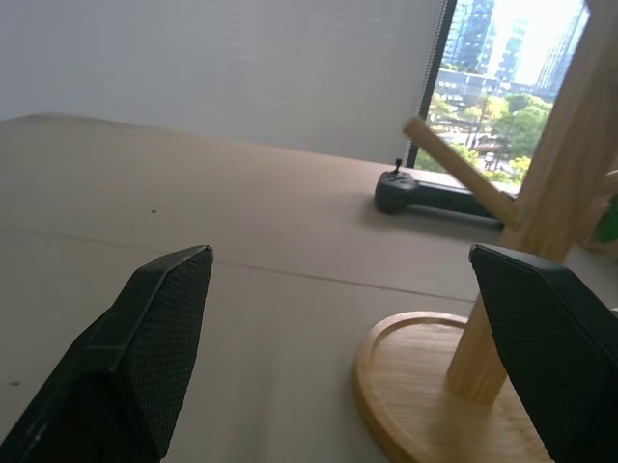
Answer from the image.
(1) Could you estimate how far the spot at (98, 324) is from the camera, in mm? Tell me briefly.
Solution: The z-distance from the camera to the spot at (98, 324) is 62 mm.
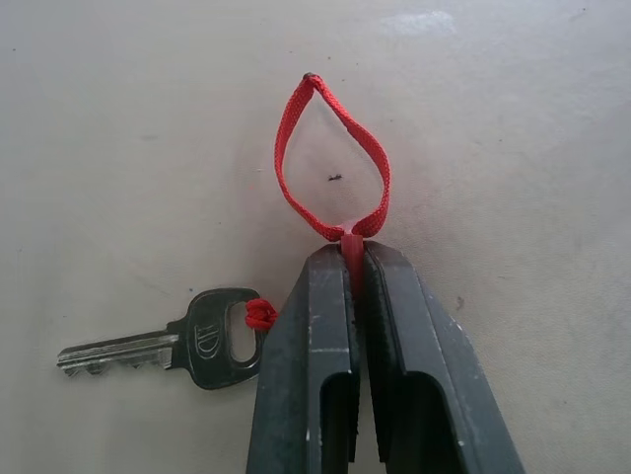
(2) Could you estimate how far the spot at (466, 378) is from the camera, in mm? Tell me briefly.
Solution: The z-distance from the camera to the spot at (466, 378) is 59 mm.
